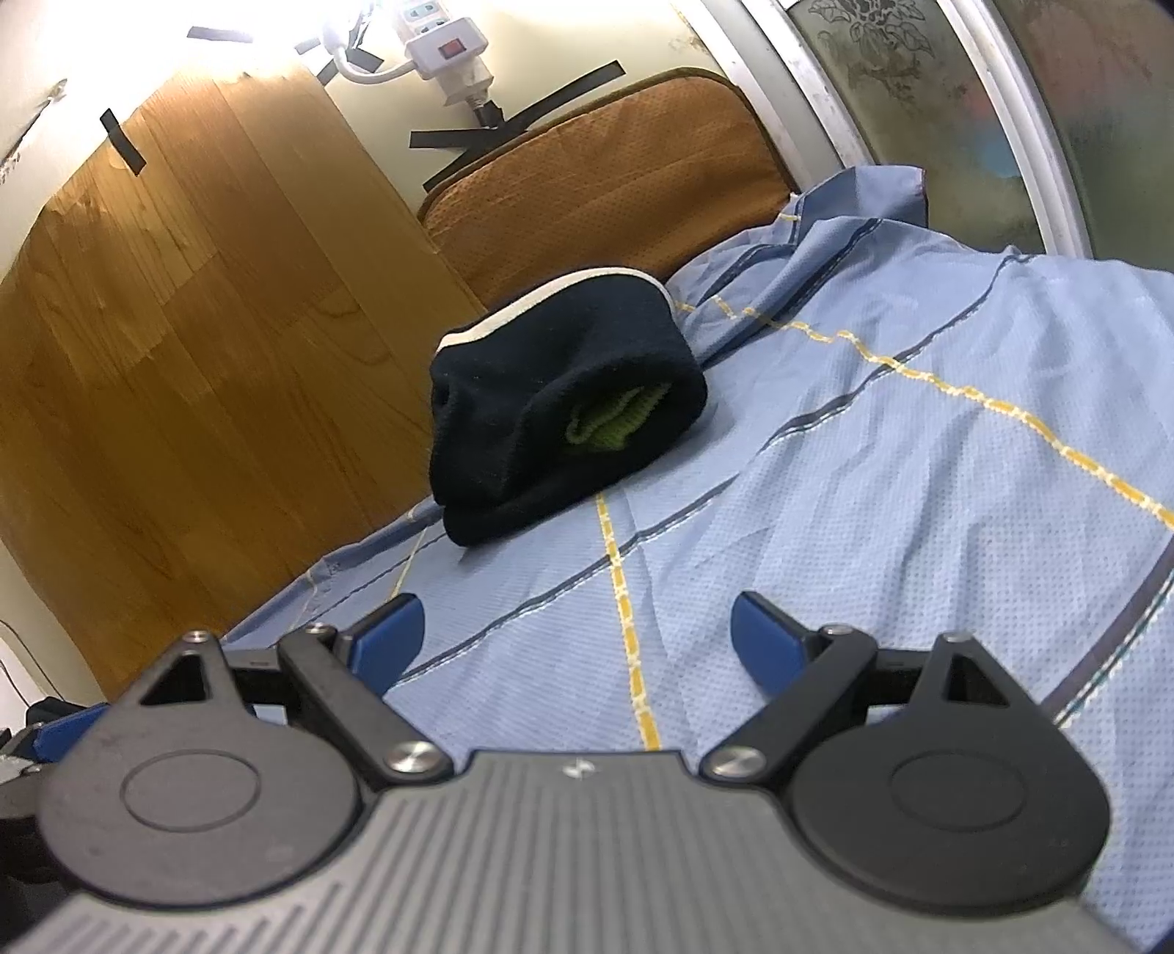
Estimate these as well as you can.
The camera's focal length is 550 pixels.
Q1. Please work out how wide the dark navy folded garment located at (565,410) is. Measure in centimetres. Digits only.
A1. 15.7

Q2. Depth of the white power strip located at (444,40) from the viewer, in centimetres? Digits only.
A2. 35.5

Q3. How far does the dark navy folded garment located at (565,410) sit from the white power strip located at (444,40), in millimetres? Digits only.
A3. 363

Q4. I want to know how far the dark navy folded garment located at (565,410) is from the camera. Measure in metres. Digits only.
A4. 0.292

